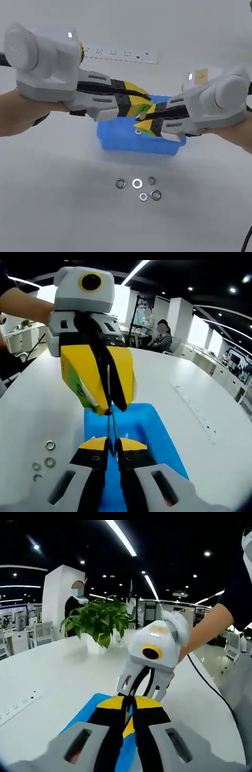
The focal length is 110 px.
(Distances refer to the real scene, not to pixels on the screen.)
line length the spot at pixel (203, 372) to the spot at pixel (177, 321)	348 cm
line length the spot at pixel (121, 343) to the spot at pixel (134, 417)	15 cm
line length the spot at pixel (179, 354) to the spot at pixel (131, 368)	381 cm
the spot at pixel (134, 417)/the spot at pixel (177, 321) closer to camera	the spot at pixel (134, 417)
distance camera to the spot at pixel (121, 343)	9 cm
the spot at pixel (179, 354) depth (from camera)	328 cm
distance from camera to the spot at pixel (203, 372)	76 cm
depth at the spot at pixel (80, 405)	23 cm
